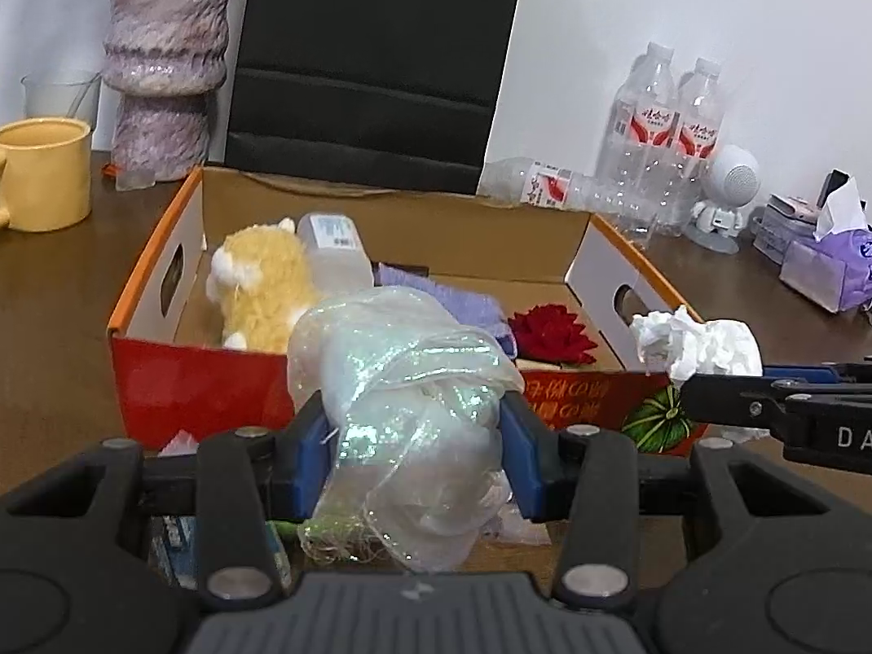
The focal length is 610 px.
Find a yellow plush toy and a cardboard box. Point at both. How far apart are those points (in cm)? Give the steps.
Yellow plush toy: at (258, 281), depth ≈ 30.8 cm
Cardboard box: at (526, 256), depth ≈ 51.2 cm
Offset across the image ≈ 17.4 cm
Depth offset = 51.2 - 30.8 = 20.4 cm
Straight-line distance = sqrt(offset across the image^2 + depth offset^2) = sqrt(17.4^2 + 20.4^2) = 26.8 cm
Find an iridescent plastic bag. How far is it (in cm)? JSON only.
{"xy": [412, 384], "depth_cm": 13.5}
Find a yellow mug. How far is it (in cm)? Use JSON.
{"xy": [37, 160], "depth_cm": 42.1}
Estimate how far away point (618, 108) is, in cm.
69.3
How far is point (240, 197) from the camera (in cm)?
45.4
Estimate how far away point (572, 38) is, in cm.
66.8
